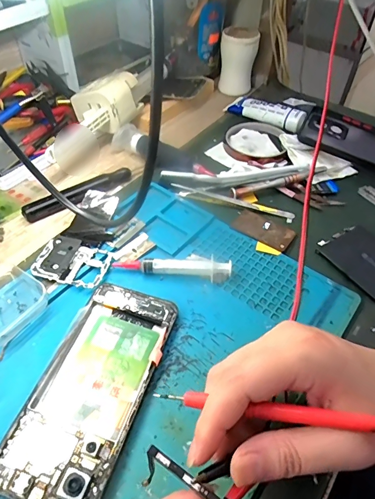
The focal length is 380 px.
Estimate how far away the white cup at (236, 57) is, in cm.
56.9
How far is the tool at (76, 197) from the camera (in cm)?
41.4
